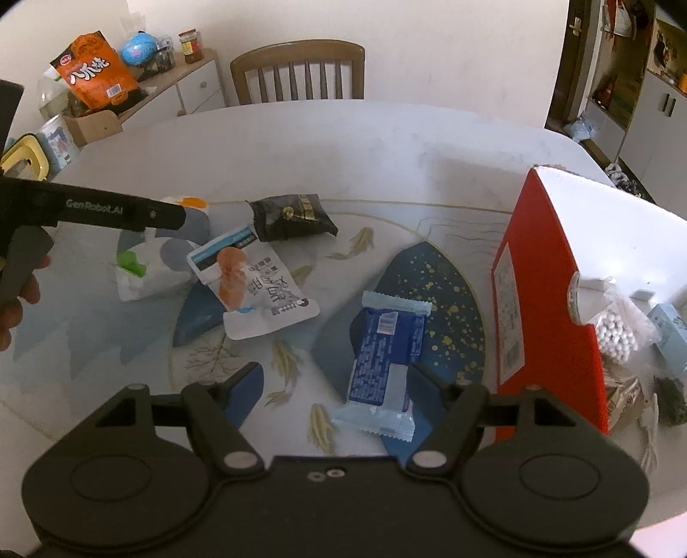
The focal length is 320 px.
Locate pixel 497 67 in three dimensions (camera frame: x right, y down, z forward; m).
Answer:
(0.536, -0.785, 0.820)

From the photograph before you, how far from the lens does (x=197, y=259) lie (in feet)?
0.76

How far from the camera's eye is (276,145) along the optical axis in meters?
0.35

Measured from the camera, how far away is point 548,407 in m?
0.07

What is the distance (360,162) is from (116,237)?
26.8cm

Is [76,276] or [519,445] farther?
[76,276]

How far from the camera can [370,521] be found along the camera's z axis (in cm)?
4.1

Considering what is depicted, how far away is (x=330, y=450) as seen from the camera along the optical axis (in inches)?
6.55

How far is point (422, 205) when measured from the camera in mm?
293

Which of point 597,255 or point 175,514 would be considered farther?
point 597,255

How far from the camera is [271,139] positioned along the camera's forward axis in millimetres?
355

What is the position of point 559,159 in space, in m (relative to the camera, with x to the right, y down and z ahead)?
(0.319, -0.194, 0.364)

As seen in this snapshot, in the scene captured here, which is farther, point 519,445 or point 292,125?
point 292,125

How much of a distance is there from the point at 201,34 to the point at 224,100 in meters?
0.31

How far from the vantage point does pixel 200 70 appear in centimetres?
80.4

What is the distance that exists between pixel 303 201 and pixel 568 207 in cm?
21.2

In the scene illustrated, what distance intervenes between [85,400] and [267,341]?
14.3 centimetres

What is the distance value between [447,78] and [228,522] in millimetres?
1218

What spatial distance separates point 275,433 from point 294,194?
19.7 cm

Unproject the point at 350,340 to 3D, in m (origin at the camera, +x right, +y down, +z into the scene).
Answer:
(0.003, 0.034, 0.210)

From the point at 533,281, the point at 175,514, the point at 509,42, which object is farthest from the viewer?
the point at 509,42

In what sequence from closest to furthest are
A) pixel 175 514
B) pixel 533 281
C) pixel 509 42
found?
pixel 175 514 → pixel 533 281 → pixel 509 42

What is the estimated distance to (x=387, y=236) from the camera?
269mm
